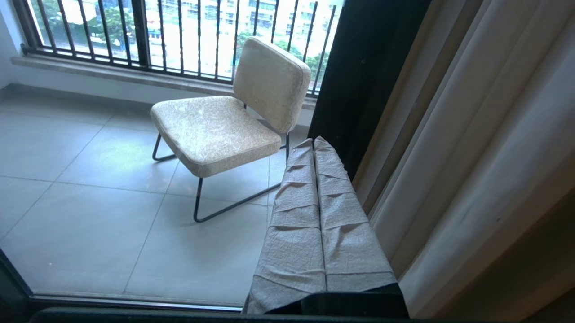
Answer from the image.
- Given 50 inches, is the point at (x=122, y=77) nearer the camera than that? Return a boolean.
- false
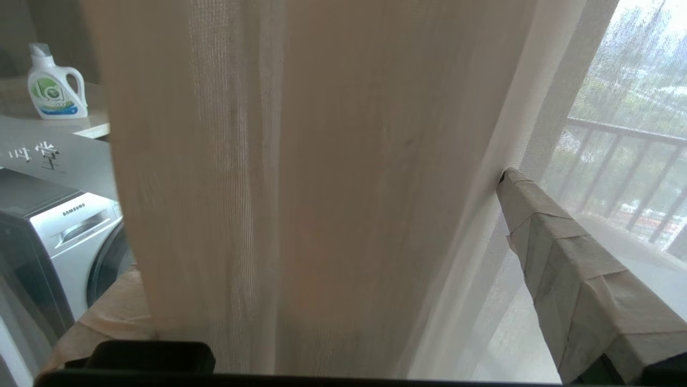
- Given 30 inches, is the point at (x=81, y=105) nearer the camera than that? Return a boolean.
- false
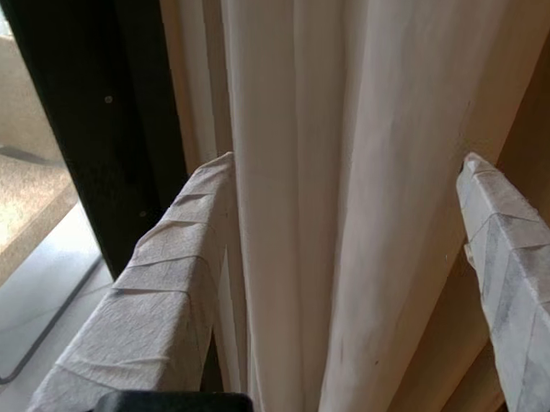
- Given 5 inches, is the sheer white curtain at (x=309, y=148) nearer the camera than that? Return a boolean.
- false
